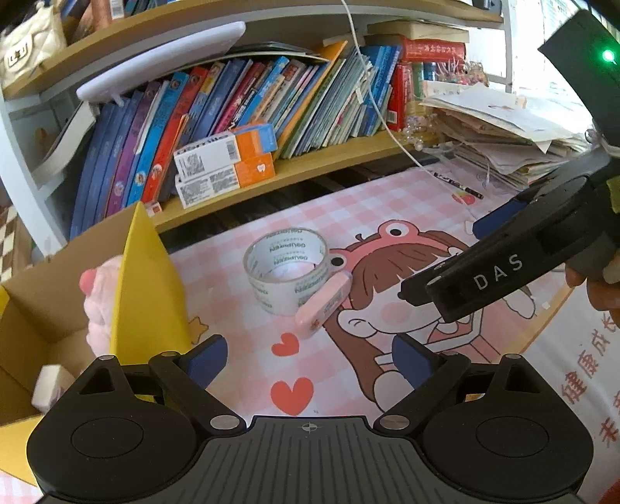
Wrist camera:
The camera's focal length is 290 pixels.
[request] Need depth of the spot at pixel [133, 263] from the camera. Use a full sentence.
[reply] The spot at pixel [133, 263] has a depth from the camera of 181 millimeters.
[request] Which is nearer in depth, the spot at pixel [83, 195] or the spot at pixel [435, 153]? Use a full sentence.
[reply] From the camera's viewpoint, the closer of the spot at pixel [83, 195] and the spot at pixel [435, 153] is the spot at pixel [83, 195].
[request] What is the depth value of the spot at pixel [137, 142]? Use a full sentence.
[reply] The spot at pixel [137, 142] appears at a camera distance of 341 millimeters.
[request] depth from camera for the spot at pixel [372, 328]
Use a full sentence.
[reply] Measured from the camera, the spot at pixel [372, 328] is 247 millimeters away.
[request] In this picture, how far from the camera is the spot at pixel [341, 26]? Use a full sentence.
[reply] Looking through the camera, the spot at pixel [341, 26] is about 470 millimeters away.
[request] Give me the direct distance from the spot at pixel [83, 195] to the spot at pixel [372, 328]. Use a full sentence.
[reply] The distance from the spot at pixel [83, 195] to the spot at pixel [372, 328] is 459 millimeters.
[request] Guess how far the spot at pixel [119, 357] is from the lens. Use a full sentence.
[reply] The depth of the spot at pixel [119, 357] is 113 millimeters.
